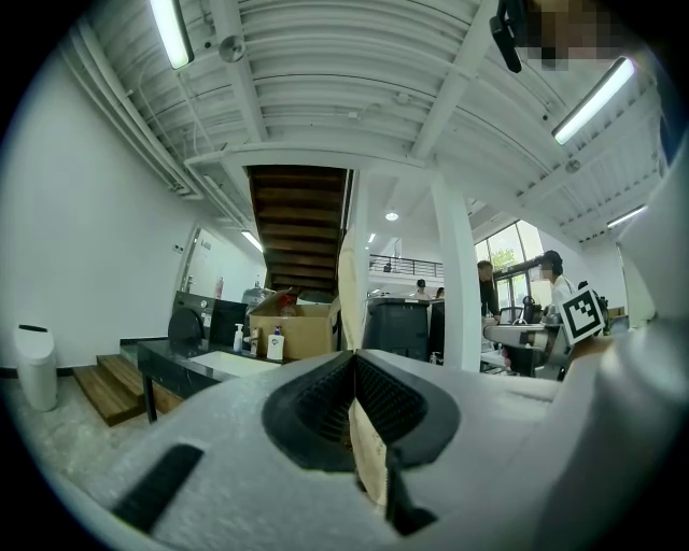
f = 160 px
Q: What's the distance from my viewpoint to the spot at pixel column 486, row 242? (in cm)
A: About 522.7 centimetres
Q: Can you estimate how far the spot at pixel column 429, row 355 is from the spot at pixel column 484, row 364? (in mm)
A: About 593 millimetres
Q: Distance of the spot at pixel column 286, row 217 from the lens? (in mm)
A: About 2130 millimetres
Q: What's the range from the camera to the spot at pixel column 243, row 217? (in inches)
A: About 100.1 inches
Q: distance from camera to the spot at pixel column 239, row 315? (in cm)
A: About 140.1 centimetres
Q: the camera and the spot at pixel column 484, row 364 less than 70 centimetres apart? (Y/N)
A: N
